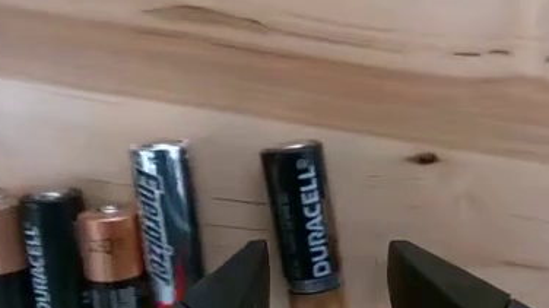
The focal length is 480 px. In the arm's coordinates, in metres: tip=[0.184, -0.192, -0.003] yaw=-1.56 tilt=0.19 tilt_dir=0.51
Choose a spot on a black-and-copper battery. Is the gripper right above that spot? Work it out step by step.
Black-and-copper battery: at (292, 161)
Going straight down, the gripper lands at: (337, 255)
Error right in the picture ≈ -0.011 m
Error up in the picture ≈ 0.022 m
Picture right, in the arm's axes = (cos(yaw), sin(yaw)) = (cos(-1.56), sin(-1.56)) = (0.011, -1.000)
Picture up, in the arm's axes = (-sin(yaw), cos(yaw)) = (1.000, 0.011)
Move = error right × picture right + error up × picture up = -0.011 × (0.011, -1.000) + 0.022 × (1.000, 0.011) = (0.022, 0.011) m
Goal = tip + move = (0.184, -0.192) + (0.022, 0.011) = (0.206, -0.181) m
Length of the move = √(0.022² + 0.011²) = 0.025 m
Lined up (within 0.02 m)? 0.025 ≥ 0.02, so no
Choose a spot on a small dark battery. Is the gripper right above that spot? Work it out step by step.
Small dark battery: at (108, 224)
Going straight down, the gripper lands at: (337, 255)
Error right in the picture ≈ -0.052 m
Error up in the picture ≈ 0.009 m
Picture right, in the arm's axes = (cos(yaw), sin(yaw)) = (cos(-1.56), sin(-1.56)) = (0.011, -1.000)
Picture up, in the arm's axes = (-sin(yaw), cos(yaw)) = (1.000, 0.011)
Move = error right × picture right + error up × picture up = -0.052 × (0.011, -1.000) + 0.009 × (1.000, 0.011) = (0.008, 0.052) m
Goal = tip + move = (0.184, -0.192) + (0.008, 0.052) = (0.192, -0.140) m
Length of the move = √(0.008² + 0.052²) = 0.053 m
Lined up (within 0.02 m)? 0.053 ≥ 0.02, so no
